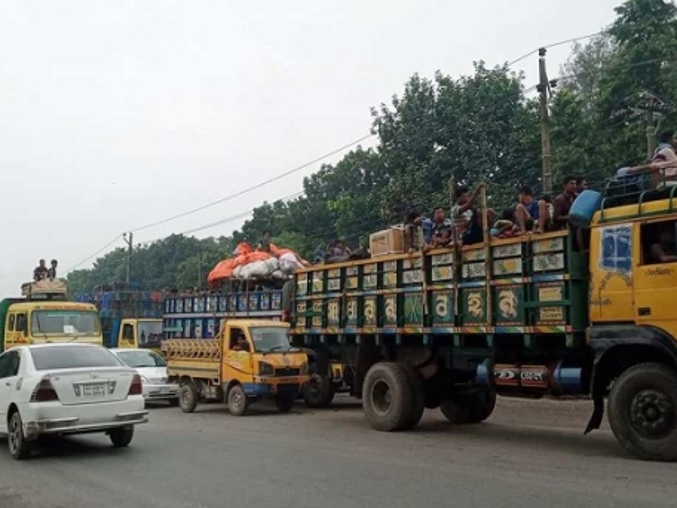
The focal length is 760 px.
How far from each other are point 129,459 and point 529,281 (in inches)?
216

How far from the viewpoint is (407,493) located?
22.7 feet

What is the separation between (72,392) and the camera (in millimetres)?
9713

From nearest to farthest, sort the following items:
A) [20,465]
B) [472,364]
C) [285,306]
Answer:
1. [20,465]
2. [472,364]
3. [285,306]

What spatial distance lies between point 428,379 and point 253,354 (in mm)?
4475

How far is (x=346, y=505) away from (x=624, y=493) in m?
2.47

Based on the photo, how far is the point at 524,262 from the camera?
9661 millimetres

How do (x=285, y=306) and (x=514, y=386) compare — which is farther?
(x=285, y=306)

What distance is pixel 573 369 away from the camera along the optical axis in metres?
9.40

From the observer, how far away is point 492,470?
810cm

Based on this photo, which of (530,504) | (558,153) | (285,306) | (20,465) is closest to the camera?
(530,504)

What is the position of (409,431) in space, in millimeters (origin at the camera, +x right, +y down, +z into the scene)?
(1106, 2778, 11871)

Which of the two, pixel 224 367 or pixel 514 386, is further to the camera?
pixel 224 367

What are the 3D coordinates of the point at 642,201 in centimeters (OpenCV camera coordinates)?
(353, -61, 874)

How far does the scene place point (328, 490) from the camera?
7.19 m

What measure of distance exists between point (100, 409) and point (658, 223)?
7.20 meters

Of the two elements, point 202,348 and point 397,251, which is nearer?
point 397,251

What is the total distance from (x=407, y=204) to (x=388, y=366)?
688 inches

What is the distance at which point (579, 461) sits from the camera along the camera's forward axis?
8.52 m

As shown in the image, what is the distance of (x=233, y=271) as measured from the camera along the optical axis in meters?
20.4

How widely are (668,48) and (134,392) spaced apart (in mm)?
22940

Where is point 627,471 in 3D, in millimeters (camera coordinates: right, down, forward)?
(2966, 2234, 7721)

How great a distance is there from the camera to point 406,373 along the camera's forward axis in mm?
11794
